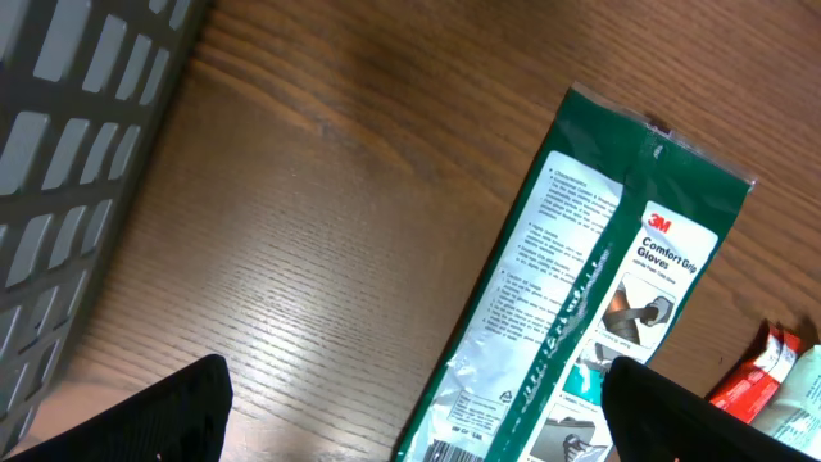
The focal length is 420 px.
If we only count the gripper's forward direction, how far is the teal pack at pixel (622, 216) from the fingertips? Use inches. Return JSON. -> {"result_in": 6.4}
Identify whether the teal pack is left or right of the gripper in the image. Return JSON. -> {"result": "right"}
